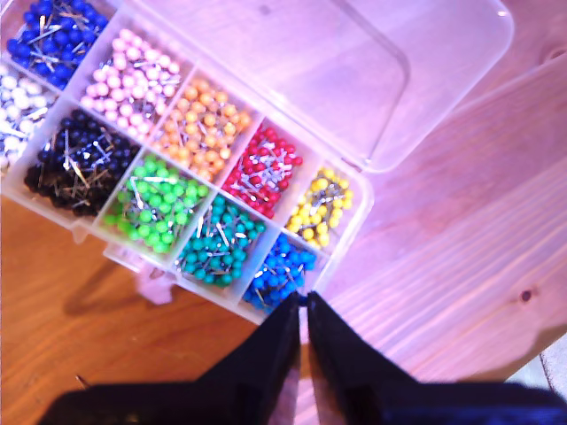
Query: How far is the surface at (79, 274) from the surface at (259, 47)?
Result: That's roughly 10.0 cm.
Query: Distance, the surface at (500, 61) to the surface at (400, 333)?
Result: Roughly 12.9 cm in a straight line.
Query: Now find how far the surface at (327, 181) is from the surface at (410, 175).
Result: The distance is about 4.4 cm.
Query: Compute the depth of the surface at (372, 304) in camera coordinates.
Result: The camera is 17.1 cm from the surface at (372, 304).
